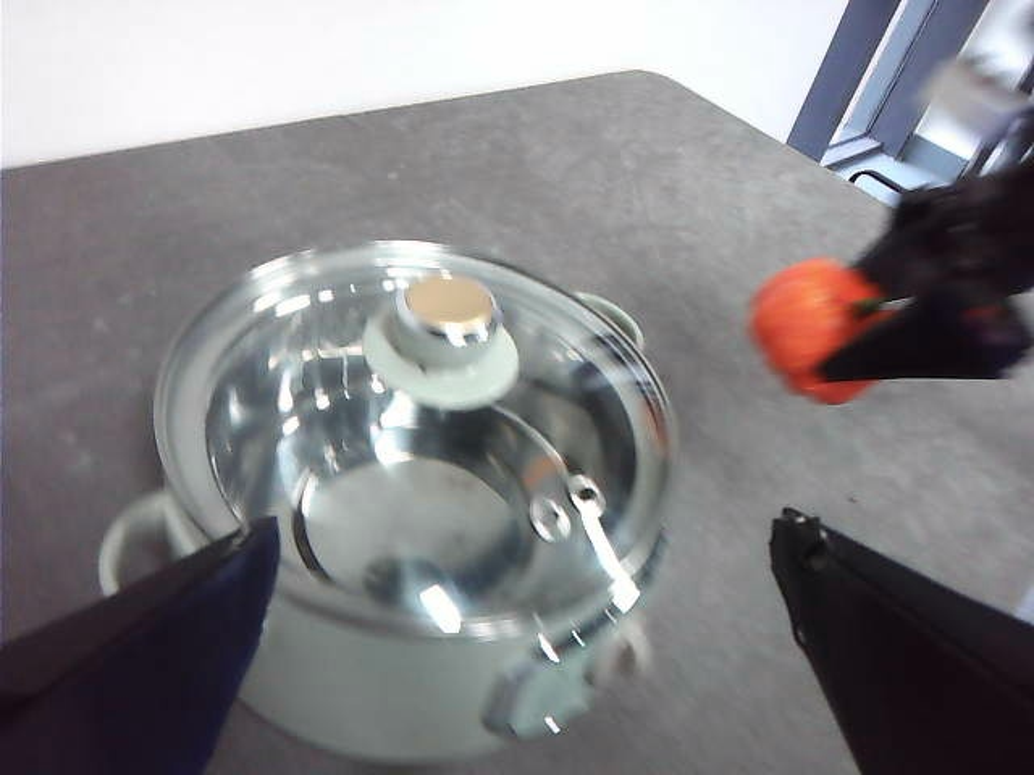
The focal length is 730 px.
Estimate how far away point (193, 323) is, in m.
0.360
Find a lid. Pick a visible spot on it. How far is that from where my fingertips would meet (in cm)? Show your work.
Where the fingertips would meet: pixel (528, 536), depth ≈ 13.3 cm
Lid: pixel (449, 436), depth ≈ 47.1 cm
Ahead = object depth − fingertip depth = 47.1 − 13.3 = 33.8 cm
Right of the fingertips ≈ -5.1 cm
Down from the fingertips ≈ 0.4 cm
Distance = √(ahead² + right² + down²) = √(33.8² + (-5.1)² + 0.4²) = 34.2 cm
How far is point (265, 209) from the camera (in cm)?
67.8
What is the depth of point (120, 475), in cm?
45.7
